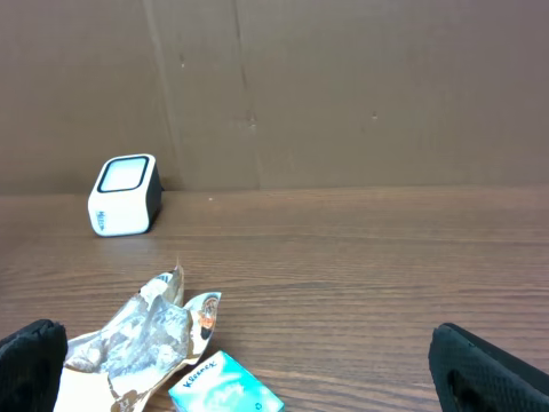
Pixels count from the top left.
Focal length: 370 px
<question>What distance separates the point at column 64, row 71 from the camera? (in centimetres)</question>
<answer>Roughly 63.0 centimetres from the viewpoint.</answer>
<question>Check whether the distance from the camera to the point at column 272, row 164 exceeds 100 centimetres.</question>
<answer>No.</answer>
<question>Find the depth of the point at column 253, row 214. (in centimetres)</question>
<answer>That's 56.7 centimetres.</answer>
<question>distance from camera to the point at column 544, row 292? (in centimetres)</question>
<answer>That's 36.1 centimetres.</answer>
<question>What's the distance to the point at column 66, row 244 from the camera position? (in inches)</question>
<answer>The point at column 66, row 244 sits about 21.2 inches away.</answer>
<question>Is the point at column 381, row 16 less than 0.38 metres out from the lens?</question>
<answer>No.</answer>
